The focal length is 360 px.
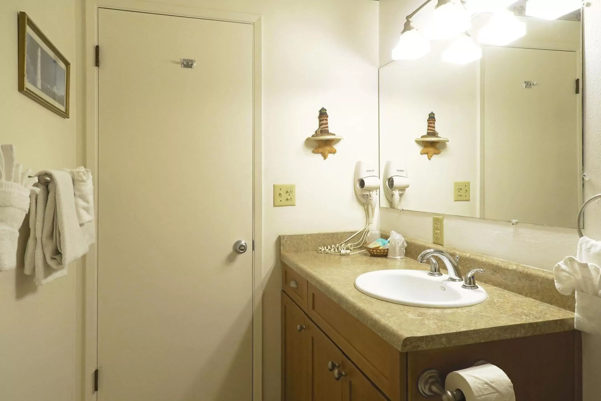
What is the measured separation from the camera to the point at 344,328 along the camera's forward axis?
45.5 inches

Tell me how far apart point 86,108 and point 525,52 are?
1.75 m

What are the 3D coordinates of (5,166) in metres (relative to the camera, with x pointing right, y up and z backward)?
(-0.64, 0.07, -0.78)

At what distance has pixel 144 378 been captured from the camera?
169 cm

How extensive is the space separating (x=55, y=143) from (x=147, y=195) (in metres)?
0.44

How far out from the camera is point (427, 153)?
1688 millimetres

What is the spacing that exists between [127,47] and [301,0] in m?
0.90

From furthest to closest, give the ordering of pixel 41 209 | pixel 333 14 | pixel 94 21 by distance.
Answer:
pixel 333 14 > pixel 94 21 > pixel 41 209

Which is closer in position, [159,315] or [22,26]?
[22,26]

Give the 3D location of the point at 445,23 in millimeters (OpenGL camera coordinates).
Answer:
(542, 665, -1344)

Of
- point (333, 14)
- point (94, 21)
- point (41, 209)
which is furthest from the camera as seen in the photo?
point (333, 14)

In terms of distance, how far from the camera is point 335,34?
1.95 meters

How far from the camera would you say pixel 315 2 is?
6.28ft

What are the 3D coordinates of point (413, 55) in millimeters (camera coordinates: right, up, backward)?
(507, 652, -1611)

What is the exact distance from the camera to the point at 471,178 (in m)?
1.42

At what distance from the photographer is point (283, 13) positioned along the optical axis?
1866 millimetres

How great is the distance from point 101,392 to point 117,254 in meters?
0.64

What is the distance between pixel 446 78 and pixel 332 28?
0.72 meters

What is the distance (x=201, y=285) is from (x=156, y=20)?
1283 mm

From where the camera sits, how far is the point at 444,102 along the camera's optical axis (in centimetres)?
158

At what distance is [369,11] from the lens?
2004 mm

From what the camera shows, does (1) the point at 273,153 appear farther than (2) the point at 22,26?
Yes

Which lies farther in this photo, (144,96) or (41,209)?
(144,96)
